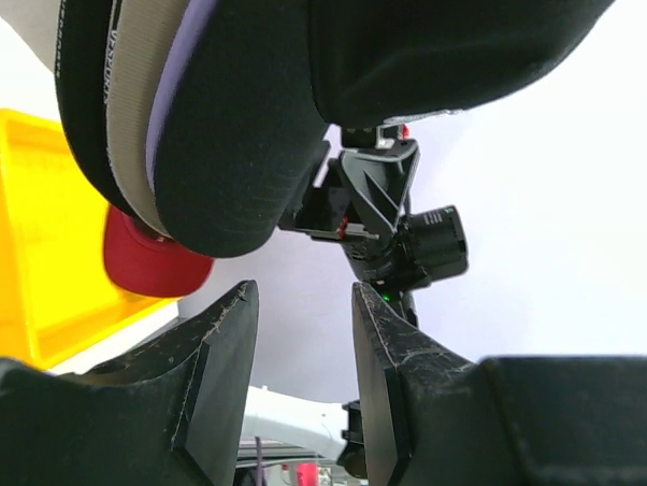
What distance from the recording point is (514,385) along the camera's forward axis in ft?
0.106

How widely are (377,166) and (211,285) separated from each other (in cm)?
62.9

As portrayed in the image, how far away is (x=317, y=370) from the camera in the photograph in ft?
2.898

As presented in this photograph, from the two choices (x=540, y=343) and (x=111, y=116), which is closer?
(x=111, y=116)

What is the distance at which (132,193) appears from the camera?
0.501 feet

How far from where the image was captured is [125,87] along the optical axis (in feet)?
0.412

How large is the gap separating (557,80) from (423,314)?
19.60 inches

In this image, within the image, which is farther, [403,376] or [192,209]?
[192,209]

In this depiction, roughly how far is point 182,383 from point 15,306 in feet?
1.358

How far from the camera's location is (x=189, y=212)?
0.508ft

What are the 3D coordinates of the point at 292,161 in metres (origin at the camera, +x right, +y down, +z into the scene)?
(-0.011, -0.029, 0.153)

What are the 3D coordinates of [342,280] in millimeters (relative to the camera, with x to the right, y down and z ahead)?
(38, 75, 852)

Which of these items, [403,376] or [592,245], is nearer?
[403,376]

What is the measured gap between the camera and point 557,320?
817 millimetres

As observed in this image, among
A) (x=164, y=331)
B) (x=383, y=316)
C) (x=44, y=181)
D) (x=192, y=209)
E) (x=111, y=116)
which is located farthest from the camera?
(x=164, y=331)

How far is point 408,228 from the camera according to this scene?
0.425 metres

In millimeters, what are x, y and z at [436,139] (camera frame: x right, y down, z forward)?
(213, -195, 793)

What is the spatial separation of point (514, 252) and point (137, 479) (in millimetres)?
843

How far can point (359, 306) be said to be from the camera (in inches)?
4.64

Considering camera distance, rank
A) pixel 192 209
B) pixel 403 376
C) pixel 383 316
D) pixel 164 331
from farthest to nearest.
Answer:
pixel 164 331, pixel 192 209, pixel 383 316, pixel 403 376

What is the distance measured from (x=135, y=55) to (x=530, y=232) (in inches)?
32.04

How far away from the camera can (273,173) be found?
0.501ft

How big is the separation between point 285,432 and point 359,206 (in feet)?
1.253
